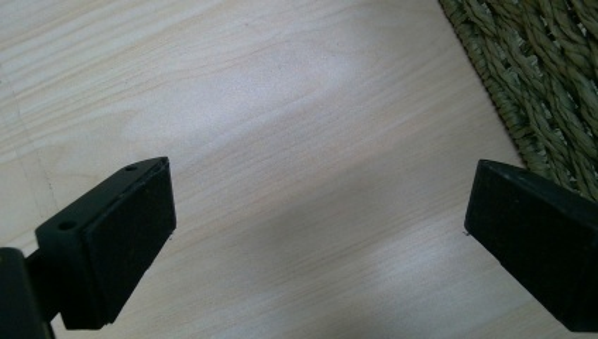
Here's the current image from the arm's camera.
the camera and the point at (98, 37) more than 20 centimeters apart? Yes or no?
No
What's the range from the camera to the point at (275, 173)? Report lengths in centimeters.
About 14.2 centimeters
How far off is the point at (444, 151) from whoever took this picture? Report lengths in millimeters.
About 138 millimeters
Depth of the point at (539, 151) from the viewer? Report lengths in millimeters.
About 126 millimeters
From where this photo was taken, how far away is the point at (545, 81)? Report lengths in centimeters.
About 10.9 centimeters
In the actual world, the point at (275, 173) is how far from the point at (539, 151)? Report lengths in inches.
About 4.4 inches
